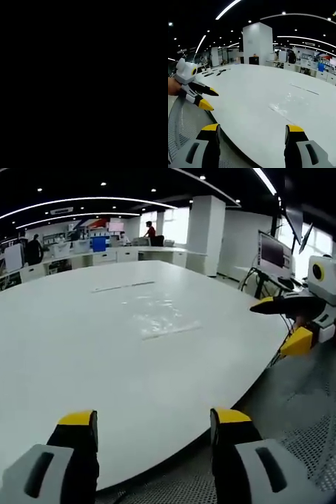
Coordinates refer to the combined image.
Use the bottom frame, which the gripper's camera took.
The monitor seen at (271,255) or the big white table seen at (44,360): which one is nearer the camera?
Answer: The big white table
Is the thin strip seen at (137,284) at less than 1 m from the camera?
Answer: Yes
How far away does point (159,462) sit from the point where this was shot, in metres?
Answer: 0.143 m
I want to know how far point (190,215) is from the camera. Answer in metres.
Answer: 3.459 m
Measure the monitor seen at (271,255) to the thin strip seen at (137,284), straight line. Answer in metres.
Answer: 0.806 m
